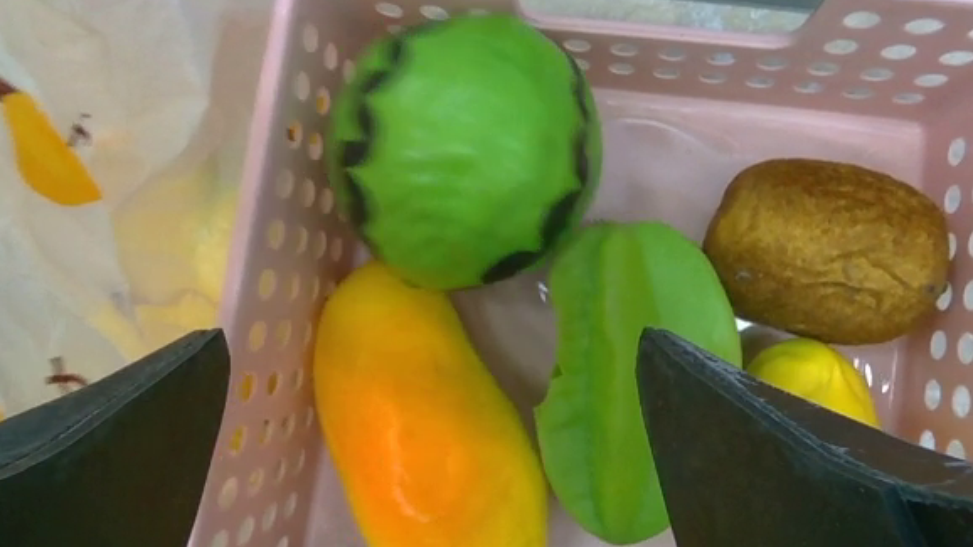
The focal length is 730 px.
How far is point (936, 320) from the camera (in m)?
0.216
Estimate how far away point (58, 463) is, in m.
0.083
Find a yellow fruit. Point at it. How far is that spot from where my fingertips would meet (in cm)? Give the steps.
Where the fingertips would meet: at (428, 353), depth ≈ 14.8 cm
Yellow fruit: at (421, 424), depth ≈ 21.5 cm
Ahead = object depth − fingertip depth = 21.5 − 14.8 = 6.7 cm
Right of the fingertips ≈ -0.3 cm
Down from the fingertips ≈ 3.3 cm
Total distance = √(ahead² + right² + down²) = √(6.7² + (-0.3)² + 3.3²) = 7.5 cm
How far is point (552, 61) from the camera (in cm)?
19.6
